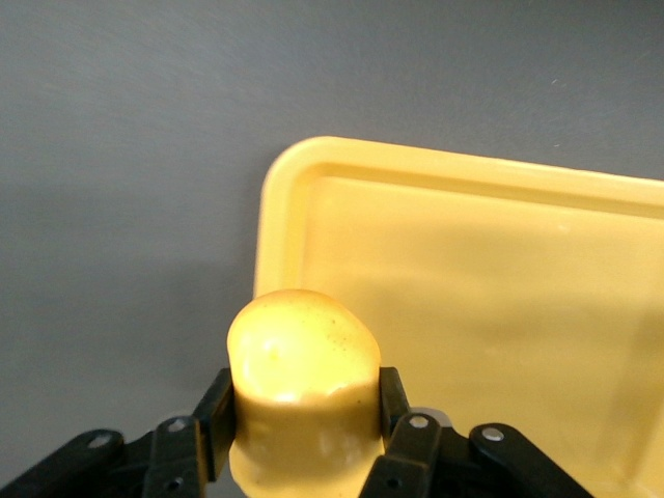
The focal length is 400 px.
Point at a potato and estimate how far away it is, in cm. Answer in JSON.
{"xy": [301, 352], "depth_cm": 13.4}
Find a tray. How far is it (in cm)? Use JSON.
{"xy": [498, 310], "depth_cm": 27.4}
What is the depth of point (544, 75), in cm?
24.2
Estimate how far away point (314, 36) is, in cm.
23.6
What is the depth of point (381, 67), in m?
0.241
